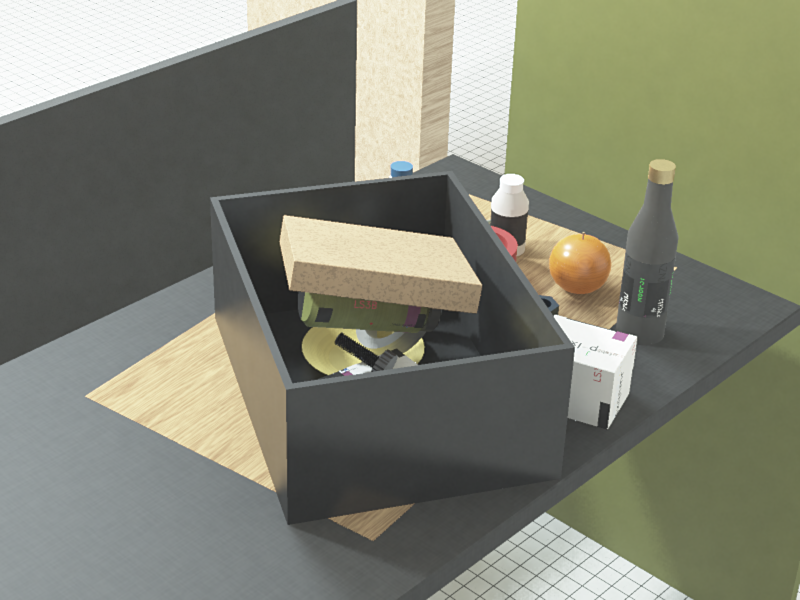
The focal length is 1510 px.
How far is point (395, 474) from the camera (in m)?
1.545
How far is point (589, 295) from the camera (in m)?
1.935
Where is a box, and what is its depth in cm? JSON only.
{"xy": [377, 265], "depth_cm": 159.3}
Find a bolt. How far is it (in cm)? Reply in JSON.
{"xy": [366, 355], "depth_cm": 161.6}
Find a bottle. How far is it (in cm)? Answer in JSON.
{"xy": [511, 209], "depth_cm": 197.2}
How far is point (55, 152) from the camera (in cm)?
198.2
